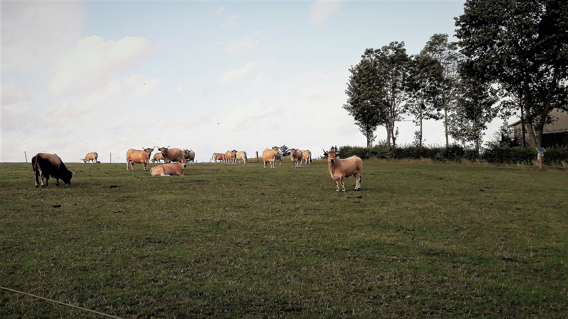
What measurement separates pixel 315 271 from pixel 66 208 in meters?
12.0

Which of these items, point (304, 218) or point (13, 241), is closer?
point (13, 241)

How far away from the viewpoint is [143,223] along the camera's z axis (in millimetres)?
13758

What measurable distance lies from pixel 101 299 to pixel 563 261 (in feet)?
36.9

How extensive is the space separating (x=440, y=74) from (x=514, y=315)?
53834 mm

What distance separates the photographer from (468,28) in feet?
143

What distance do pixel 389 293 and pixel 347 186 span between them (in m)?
15.3

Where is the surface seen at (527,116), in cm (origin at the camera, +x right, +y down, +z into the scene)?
(2634, -469, 4166)

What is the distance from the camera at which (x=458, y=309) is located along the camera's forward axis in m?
7.39

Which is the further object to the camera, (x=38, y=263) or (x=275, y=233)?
(x=275, y=233)

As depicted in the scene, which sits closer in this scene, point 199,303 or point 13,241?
point 199,303

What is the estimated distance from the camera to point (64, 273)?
8.84 meters

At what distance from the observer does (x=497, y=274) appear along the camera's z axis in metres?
9.11

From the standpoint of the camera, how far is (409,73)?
5925 cm

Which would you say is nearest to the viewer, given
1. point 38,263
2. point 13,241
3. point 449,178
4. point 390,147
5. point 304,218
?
point 38,263

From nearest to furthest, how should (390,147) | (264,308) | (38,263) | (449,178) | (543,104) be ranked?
1. (264,308)
2. (38,263)
3. (449,178)
4. (543,104)
5. (390,147)

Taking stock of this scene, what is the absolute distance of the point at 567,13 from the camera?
36844mm

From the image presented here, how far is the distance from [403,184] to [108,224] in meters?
17.2

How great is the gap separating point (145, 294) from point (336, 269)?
4.34 m

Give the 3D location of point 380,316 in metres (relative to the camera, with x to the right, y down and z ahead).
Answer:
(1.76, 2.88, 7.05)

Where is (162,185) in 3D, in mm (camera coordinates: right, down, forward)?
(-7097, 1530, 22516)

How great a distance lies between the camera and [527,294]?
809 centimetres

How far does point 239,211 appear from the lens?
1591 centimetres
